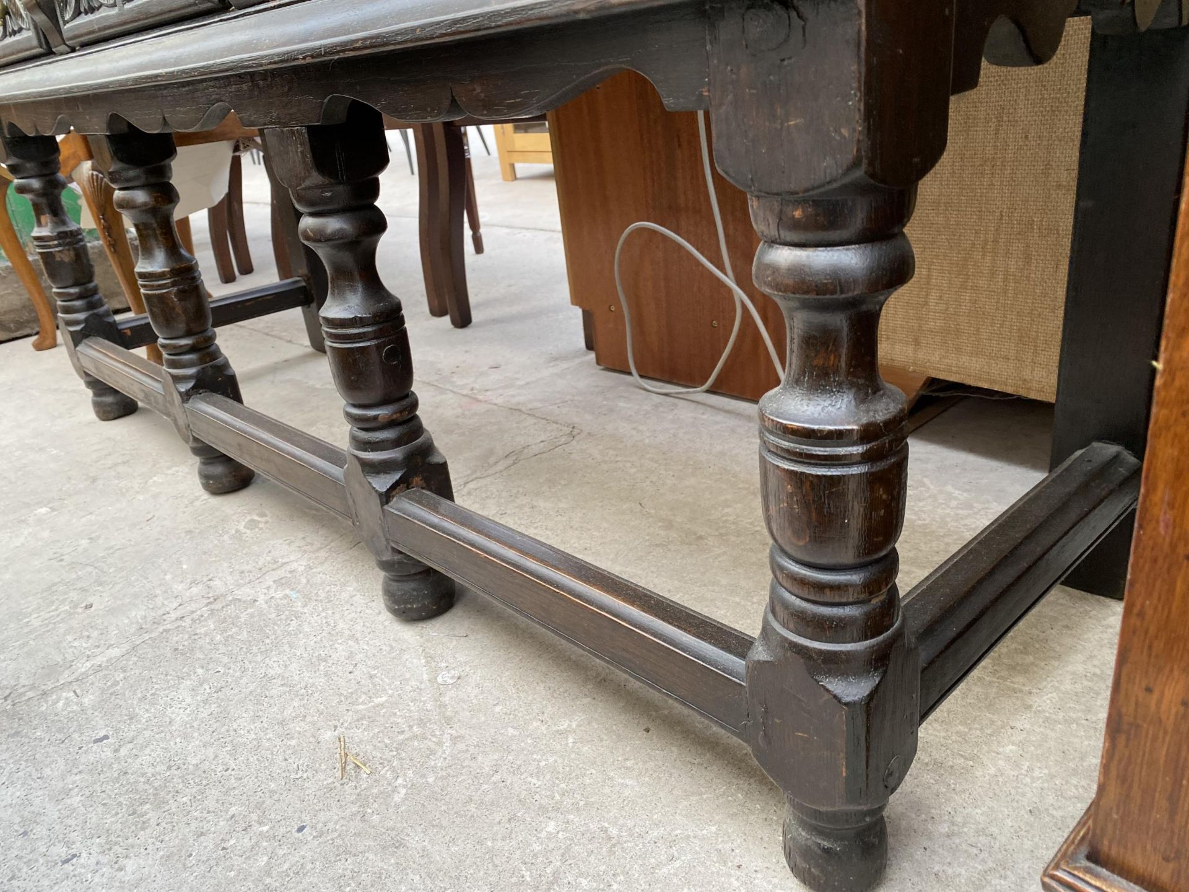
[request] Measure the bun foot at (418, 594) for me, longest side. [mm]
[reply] 73
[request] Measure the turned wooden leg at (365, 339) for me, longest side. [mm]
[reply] 490
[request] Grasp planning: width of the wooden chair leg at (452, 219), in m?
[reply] 0.048
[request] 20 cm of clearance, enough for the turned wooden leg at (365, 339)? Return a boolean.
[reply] true
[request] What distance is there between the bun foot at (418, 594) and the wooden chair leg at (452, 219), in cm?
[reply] 114.6
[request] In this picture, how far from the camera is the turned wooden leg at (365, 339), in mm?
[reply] 1251
